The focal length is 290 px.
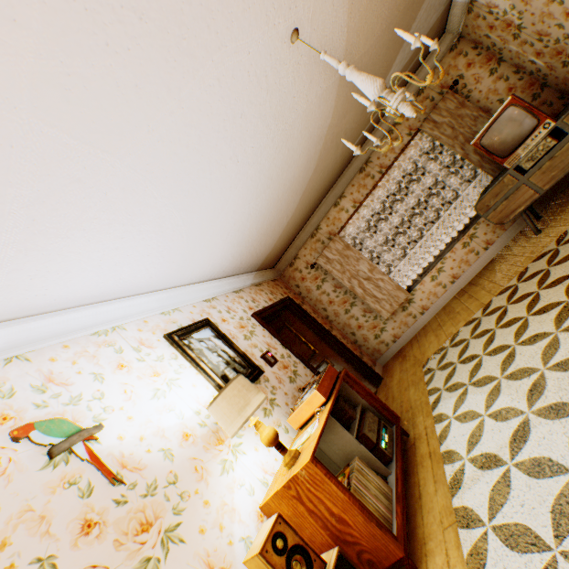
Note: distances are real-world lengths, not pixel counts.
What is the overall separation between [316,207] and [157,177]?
4280mm

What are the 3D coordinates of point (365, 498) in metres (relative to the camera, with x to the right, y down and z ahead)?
(0.59, 1.56, 2.12)

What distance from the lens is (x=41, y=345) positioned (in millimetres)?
2208

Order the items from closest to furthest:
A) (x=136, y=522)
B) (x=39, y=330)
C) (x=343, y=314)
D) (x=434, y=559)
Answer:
(x=136, y=522) < (x=434, y=559) < (x=39, y=330) < (x=343, y=314)

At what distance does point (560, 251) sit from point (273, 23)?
3.76m

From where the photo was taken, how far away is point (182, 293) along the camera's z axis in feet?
12.4

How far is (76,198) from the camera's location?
190cm

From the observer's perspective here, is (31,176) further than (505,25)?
No

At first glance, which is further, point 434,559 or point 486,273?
point 486,273

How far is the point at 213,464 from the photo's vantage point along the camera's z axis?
2.30 meters

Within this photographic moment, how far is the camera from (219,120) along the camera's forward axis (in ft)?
7.85

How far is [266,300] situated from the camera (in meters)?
5.35

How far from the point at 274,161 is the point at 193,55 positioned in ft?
5.68

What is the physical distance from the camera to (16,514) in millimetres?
1485

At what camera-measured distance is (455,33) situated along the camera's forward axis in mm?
4961

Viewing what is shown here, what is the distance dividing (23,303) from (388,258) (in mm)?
5613

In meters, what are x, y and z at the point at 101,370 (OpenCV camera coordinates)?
(-1.46, 0.69, 2.37)

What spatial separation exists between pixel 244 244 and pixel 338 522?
3.52 metres

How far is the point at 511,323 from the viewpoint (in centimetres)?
308

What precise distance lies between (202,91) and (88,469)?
2.59 meters

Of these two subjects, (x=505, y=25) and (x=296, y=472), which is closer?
(x=296, y=472)

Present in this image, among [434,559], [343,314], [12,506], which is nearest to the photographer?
[12,506]

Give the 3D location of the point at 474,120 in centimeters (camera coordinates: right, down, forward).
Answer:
(328, -284, 503)
